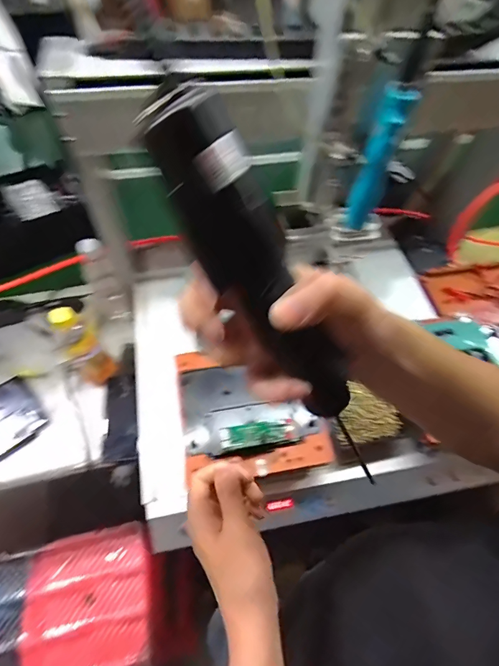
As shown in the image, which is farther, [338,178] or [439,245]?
[439,245]

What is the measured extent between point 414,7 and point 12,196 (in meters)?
0.901

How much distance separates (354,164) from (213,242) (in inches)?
13.39

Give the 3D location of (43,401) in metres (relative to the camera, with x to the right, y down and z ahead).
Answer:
(-0.419, 0.140, 0.777)

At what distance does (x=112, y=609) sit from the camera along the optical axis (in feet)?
2.733

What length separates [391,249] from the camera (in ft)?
2.516

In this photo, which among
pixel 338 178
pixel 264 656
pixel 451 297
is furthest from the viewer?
pixel 451 297

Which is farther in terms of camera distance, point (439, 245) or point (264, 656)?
point (439, 245)

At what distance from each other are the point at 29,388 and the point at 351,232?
71.3cm

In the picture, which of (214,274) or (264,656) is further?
(264,656)

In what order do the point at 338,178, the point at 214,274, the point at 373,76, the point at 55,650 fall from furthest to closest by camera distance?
the point at 55,650
the point at 338,178
the point at 373,76
the point at 214,274

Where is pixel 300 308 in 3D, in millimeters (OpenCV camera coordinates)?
(26, -12, 190)

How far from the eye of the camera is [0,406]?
0.785 m

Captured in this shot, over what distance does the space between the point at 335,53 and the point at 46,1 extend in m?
1.146

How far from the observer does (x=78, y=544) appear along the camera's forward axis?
0.888 meters

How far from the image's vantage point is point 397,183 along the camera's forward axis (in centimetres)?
88.7

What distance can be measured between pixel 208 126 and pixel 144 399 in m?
0.496

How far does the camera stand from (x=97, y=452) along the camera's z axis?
70.8 centimetres

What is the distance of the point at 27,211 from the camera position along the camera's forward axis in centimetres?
90.0

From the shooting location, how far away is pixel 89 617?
2.685 ft

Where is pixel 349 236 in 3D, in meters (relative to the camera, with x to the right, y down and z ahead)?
(0.133, -0.128, 0.504)

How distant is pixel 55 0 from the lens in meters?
1.080

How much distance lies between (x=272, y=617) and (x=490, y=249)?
94.2 centimetres
